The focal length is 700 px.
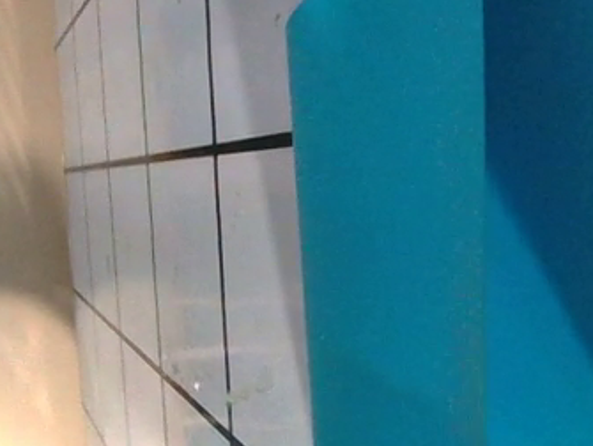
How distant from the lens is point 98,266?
487mm

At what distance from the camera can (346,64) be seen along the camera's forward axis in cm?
14.4

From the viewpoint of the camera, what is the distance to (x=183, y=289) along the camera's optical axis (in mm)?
290

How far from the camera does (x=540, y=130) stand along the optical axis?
10.1 centimetres

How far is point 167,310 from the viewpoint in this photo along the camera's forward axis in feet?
1.05

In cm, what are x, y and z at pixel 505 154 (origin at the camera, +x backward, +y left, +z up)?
(-10.9, -3.3, 1.1)

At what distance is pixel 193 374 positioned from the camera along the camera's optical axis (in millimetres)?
286

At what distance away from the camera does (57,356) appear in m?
0.68

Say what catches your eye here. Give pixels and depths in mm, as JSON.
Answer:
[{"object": "sheet", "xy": [567, 255], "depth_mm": 99}]

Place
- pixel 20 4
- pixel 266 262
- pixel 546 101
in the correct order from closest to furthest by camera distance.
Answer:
pixel 546 101, pixel 266 262, pixel 20 4

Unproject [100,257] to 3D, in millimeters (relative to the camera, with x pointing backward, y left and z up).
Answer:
(-477, 127, -23)

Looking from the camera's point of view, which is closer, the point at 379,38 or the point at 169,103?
the point at 379,38

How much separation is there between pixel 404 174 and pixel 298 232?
0.06 metres

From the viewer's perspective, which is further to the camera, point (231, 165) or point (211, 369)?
point (211, 369)

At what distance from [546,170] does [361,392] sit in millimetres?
67

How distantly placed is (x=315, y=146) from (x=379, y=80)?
0.112 ft

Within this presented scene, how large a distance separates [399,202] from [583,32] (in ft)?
0.15

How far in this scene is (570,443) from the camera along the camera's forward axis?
0.325 ft
